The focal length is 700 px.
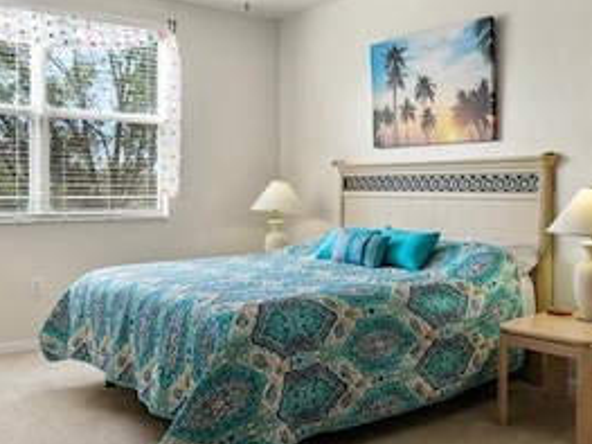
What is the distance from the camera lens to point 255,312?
2.78 m

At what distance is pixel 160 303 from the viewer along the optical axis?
3.21 m

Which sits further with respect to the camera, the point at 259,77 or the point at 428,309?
the point at 259,77

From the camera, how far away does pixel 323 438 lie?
313 centimetres

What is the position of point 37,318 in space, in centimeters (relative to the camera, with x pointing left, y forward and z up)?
(170, 503, -64)

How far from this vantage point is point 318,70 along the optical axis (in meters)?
5.54

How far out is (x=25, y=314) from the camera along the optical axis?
498 centimetres

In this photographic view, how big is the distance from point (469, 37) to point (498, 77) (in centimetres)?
33

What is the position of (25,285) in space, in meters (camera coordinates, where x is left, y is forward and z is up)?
(1.75, 4.97, -0.41)

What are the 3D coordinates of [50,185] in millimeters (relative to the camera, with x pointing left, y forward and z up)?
(1635, 5040, 257)

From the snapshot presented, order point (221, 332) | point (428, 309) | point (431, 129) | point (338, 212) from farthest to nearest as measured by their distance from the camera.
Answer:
point (338, 212)
point (431, 129)
point (428, 309)
point (221, 332)

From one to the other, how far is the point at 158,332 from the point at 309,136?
2.90 meters

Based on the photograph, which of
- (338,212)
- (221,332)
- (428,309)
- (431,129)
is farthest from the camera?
(338,212)

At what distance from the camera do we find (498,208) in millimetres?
4044

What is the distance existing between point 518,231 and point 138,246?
284cm

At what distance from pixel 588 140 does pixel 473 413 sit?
154cm

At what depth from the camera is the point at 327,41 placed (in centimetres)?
542

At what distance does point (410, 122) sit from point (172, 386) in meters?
2.48

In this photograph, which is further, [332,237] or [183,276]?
[332,237]

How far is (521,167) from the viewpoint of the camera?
3892 mm

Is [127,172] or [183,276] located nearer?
[183,276]

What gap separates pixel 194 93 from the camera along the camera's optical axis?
5573 millimetres

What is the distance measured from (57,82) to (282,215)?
195cm
